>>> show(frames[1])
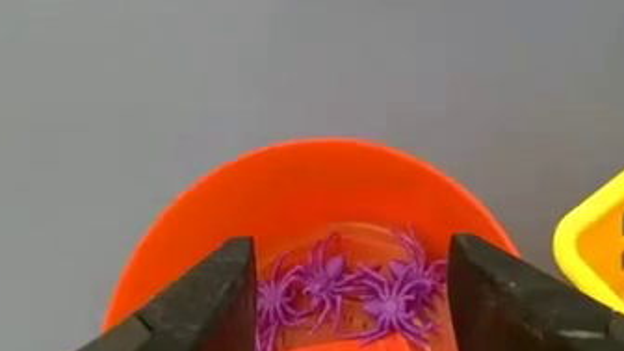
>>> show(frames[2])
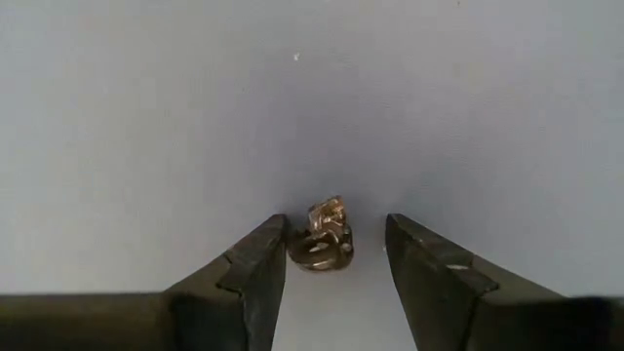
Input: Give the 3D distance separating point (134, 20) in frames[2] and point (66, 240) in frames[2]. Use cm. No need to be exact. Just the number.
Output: 8
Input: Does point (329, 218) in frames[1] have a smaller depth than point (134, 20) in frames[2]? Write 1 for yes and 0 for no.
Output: 0
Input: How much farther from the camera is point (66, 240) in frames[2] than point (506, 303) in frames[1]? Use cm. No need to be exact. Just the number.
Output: 3
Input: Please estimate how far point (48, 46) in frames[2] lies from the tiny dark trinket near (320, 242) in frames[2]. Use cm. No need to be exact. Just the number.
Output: 10
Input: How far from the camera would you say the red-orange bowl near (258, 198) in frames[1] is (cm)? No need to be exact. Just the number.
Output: 19
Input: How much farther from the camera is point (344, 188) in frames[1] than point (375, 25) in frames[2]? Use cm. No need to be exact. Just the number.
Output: 10
